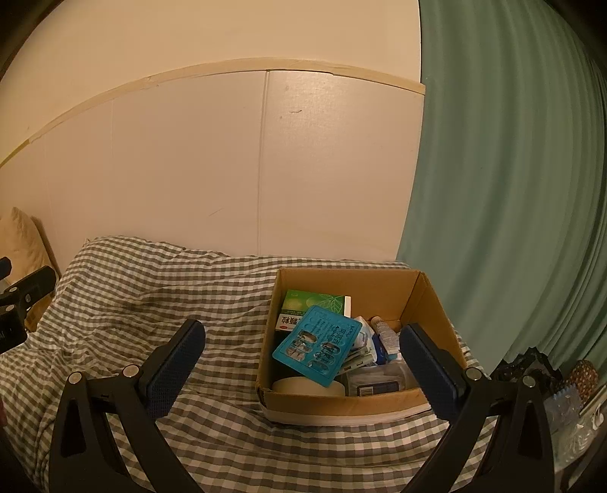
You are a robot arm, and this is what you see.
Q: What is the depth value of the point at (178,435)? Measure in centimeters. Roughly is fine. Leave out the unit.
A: 17
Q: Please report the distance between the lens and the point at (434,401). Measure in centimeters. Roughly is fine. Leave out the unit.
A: 6
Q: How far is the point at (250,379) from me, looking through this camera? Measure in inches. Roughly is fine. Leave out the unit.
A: 11
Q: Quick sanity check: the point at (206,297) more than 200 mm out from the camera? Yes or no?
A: Yes.
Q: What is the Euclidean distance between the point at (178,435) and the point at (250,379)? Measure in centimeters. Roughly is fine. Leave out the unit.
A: 14
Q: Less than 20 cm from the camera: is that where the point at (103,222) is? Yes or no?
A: No.
